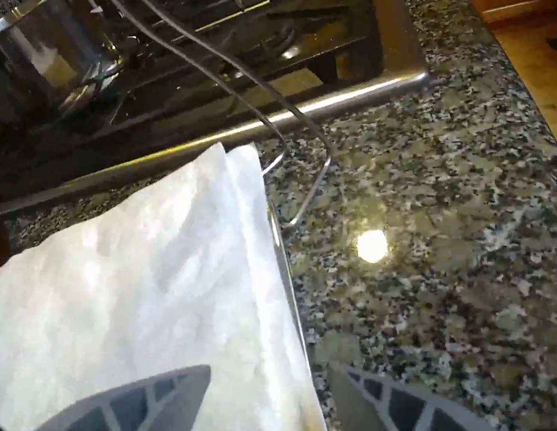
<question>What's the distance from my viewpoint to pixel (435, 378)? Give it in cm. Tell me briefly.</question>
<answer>Relative to the camera, pixel (435, 378) sits at a depth of 15.6 centimetres.</answer>
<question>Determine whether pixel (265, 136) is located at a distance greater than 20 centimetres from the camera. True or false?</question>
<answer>True.</answer>
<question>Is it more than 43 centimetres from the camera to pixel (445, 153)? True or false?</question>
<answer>False.</answer>
